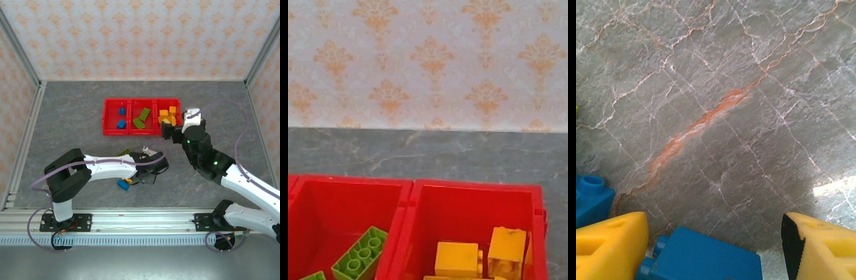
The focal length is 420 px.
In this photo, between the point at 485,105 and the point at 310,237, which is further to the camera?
the point at 485,105

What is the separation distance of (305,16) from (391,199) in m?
0.303

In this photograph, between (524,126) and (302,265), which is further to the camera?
(524,126)

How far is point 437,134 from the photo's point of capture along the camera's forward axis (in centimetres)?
60.2

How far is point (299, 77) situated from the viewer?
2.080ft

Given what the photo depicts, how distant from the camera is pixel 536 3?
518mm

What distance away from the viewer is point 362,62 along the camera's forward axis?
23.71 inches

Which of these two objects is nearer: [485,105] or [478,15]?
[478,15]

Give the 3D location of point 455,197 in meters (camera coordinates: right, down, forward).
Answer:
(0.026, 0.055, 0.399)

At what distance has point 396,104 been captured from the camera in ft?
2.075

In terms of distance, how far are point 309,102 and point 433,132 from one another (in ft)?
0.666

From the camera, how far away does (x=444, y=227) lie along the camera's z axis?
416mm

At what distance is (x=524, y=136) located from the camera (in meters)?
0.581

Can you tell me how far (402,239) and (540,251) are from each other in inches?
4.44

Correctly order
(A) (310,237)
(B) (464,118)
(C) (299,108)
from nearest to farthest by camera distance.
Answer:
(A) (310,237), (B) (464,118), (C) (299,108)

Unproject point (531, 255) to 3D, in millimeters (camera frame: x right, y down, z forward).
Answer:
(83, 92, 331)

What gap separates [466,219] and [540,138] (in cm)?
21.3

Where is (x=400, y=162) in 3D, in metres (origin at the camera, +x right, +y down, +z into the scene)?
(-0.036, 0.031, 0.559)

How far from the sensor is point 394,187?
40.8 centimetres

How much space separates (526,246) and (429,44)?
302 millimetres

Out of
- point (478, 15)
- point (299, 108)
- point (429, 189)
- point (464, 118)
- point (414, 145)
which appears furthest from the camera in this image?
point (299, 108)

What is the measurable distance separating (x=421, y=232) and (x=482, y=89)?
273mm

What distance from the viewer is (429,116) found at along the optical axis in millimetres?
634
